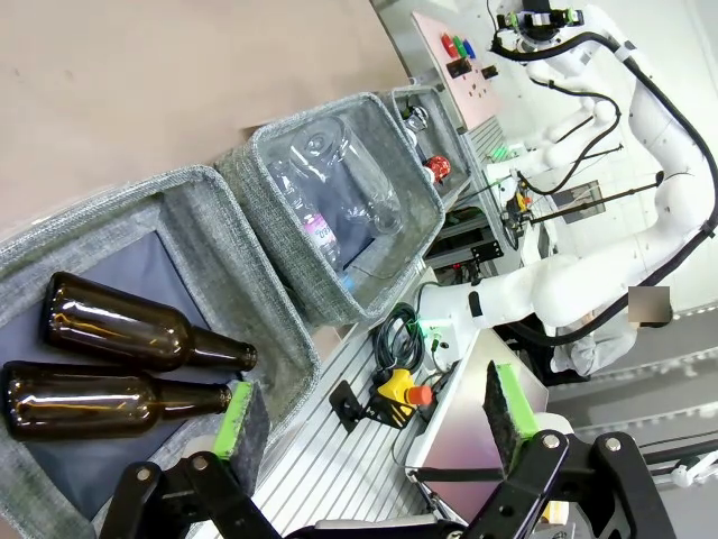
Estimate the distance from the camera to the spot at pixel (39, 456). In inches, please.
~8.3 in.
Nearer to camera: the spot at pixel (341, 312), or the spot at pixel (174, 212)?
The spot at pixel (174, 212).
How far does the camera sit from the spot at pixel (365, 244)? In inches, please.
~23.6 in.
